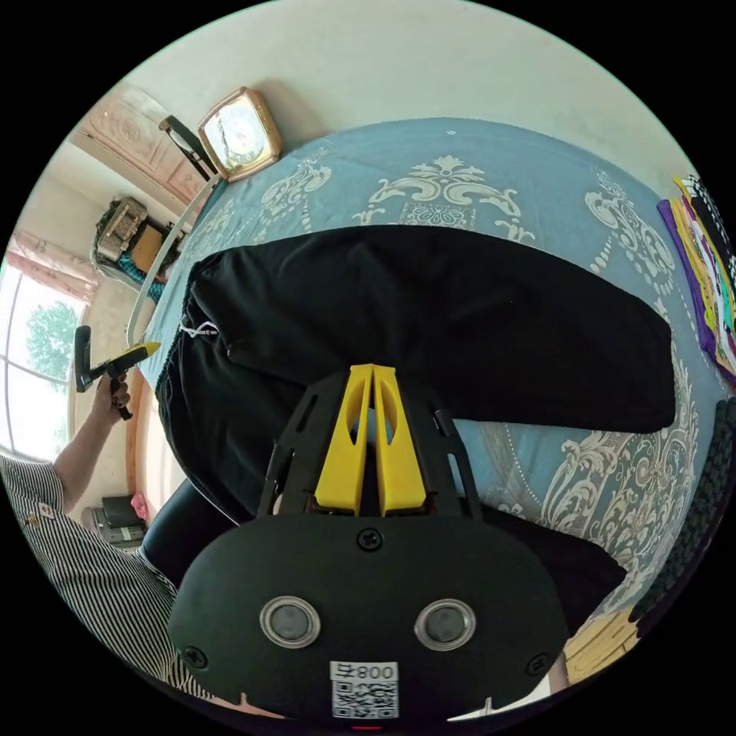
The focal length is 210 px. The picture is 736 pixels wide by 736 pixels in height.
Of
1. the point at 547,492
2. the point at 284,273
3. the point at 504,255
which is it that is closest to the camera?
the point at 547,492

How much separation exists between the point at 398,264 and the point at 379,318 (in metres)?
0.073

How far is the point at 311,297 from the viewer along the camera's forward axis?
28.2cm

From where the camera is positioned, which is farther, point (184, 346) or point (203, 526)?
point (184, 346)

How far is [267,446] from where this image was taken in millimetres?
246

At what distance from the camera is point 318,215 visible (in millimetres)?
331

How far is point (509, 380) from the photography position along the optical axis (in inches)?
7.21

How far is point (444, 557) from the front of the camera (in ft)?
0.130

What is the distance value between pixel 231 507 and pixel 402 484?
0.349 metres

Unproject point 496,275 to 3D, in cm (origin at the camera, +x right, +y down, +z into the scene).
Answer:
(14.2, -10.9, 20.4)

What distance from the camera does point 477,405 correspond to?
0.623ft

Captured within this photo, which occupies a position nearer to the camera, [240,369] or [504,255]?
[504,255]

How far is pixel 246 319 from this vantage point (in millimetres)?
311

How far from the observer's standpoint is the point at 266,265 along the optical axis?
1.101ft

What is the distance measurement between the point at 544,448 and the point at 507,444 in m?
0.041

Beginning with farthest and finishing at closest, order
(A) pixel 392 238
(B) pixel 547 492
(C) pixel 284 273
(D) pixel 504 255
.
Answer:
(C) pixel 284 273
(A) pixel 392 238
(D) pixel 504 255
(B) pixel 547 492

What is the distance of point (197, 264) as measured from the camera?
1.349ft

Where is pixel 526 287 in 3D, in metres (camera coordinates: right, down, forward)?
(0.173, -0.095, 0.190)

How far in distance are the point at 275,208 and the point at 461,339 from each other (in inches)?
20.21

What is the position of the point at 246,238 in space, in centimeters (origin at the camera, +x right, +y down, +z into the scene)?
(-29.8, -32.5, 40.9)

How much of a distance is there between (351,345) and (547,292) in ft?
0.776

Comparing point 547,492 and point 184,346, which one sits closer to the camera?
point 547,492

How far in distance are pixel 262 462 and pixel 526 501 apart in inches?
11.98
